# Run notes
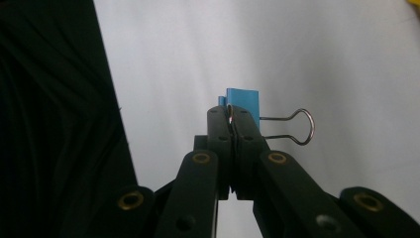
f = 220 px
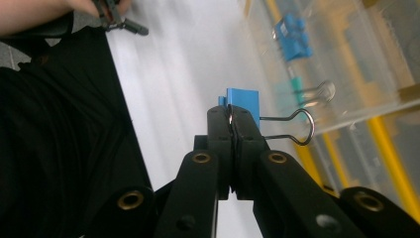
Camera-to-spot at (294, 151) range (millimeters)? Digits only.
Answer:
429
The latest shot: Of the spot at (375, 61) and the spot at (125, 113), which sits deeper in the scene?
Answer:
spot at (125, 113)
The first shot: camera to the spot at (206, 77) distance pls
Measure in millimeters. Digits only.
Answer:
211
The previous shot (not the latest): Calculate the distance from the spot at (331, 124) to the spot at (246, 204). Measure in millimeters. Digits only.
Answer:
106
